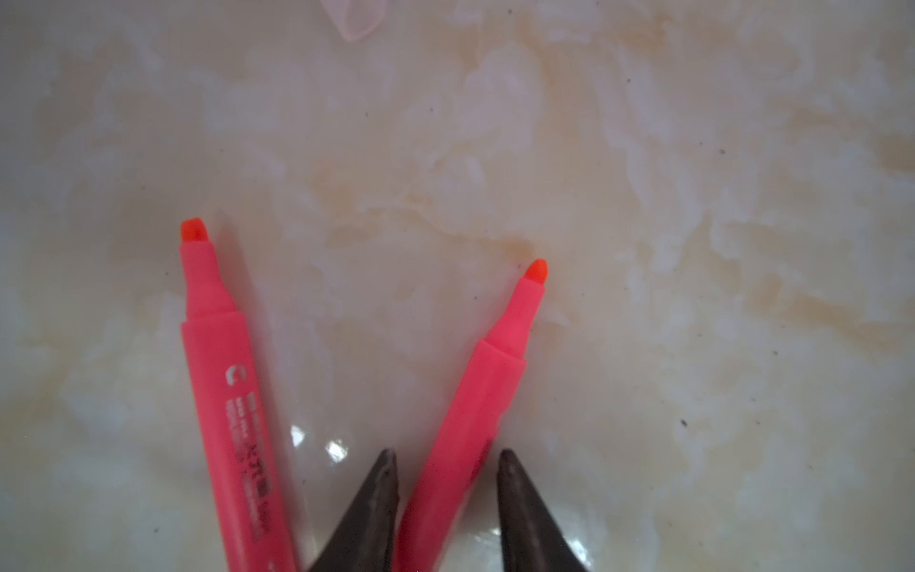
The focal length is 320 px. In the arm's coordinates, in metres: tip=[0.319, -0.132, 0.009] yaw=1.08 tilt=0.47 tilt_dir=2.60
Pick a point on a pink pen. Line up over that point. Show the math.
Pink pen: at (481, 402)
Where the gripper would land: (442, 471)
Gap right in the image: about 0.010 m
Gap up in the image: about 0.021 m
Image right, in the arm's axes = (cos(yaw), sin(yaw)) = (cos(1.08), sin(1.08)) = (0.471, 0.882)
Image up, in the arm's axes = (-sin(yaw), cos(yaw)) = (-0.882, 0.471)
Move = gap right * image right + gap up * image up = 0.010 * (0.471, 0.882) + 0.021 * (-0.882, 0.471) = (-0.014, 0.019) m
Goal = tip + move = (0.319, -0.132) + (-0.014, 0.019) = (0.305, -0.113) m
Distance to move = sqrt((-0.014)^2 + 0.019^2) = 0.024 m
Lined up to begin with (within 0.02 m)? 0.024 >= 0.02, so no
